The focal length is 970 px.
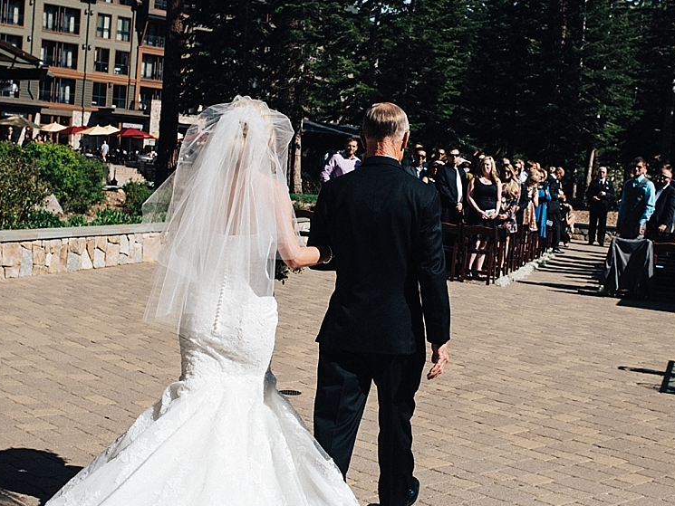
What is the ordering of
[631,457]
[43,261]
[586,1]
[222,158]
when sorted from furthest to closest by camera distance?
[586,1], [43,261], [631,457], [222,158]

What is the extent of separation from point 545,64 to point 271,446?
3338cm

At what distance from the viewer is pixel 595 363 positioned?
31.2ft

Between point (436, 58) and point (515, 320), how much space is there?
32155mm

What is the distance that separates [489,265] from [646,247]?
97.6 inches

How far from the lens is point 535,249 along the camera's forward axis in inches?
812

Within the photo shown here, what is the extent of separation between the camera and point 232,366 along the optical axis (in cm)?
436

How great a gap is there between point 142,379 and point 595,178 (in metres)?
19.8

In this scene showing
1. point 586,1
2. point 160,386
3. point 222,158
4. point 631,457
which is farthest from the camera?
point 586,1

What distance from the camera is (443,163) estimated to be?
17441 millimetres

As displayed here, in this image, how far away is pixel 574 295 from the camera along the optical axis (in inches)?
597

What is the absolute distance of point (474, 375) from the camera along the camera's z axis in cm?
862

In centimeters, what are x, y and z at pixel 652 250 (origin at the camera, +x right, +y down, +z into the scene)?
(499, -4, 1513)

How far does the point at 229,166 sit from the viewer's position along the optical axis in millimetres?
4372

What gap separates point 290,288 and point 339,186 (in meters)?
8.88

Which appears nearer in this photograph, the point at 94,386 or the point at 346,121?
the point at 94,386

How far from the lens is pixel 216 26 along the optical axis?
129 ft

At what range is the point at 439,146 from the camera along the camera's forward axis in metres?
47.3

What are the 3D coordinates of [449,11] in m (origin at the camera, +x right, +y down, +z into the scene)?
(5.06, -10.89, 43.31)

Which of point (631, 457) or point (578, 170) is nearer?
point (631, 457)

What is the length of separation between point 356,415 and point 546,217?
17.7 m

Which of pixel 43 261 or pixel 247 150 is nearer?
pixel 247 150

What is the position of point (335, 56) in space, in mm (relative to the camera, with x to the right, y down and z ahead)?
(-67, -7858, 38663)
